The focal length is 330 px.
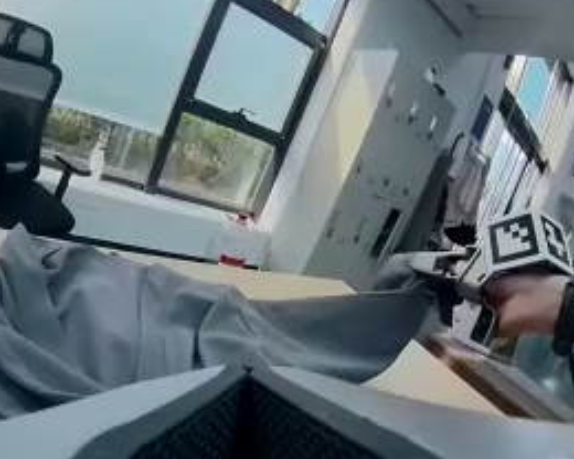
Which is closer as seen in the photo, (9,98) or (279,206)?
(9,98)

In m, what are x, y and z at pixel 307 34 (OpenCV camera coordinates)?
(0.185, -1.445, 2.247)

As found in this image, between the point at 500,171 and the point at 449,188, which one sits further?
the point at 500,171

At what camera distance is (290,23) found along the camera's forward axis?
7.036 feet

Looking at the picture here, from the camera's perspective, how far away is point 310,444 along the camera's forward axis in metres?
0.083

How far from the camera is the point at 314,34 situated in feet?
7.458

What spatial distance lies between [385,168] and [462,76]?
171.9 cm

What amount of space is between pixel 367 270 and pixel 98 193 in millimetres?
1958

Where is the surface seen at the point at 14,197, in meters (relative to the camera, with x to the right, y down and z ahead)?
(-1.102, -0.118, 1.083)

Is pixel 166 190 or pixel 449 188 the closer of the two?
pixel 166 190

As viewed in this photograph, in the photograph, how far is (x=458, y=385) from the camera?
2.001 ft

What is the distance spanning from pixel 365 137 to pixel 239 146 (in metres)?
0.932

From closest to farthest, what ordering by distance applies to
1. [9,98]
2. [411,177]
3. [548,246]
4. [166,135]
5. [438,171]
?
1. [548,246]
2. [9,98]
3. [166,135]
4. [411,177]
5. [438,171]

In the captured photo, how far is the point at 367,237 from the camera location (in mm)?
2379

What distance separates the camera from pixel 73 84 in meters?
1.632

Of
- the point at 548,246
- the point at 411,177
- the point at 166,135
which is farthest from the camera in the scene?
the point at 411,177

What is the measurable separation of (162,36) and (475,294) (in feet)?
7.037

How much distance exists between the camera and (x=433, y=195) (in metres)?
2.973

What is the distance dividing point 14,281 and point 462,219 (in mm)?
3355

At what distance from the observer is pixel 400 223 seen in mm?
2530

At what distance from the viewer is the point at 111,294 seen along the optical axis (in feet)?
1.178

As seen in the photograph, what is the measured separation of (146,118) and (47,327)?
1.983 m

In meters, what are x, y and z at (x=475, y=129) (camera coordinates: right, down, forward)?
(2.112, -1.077, 3.410)
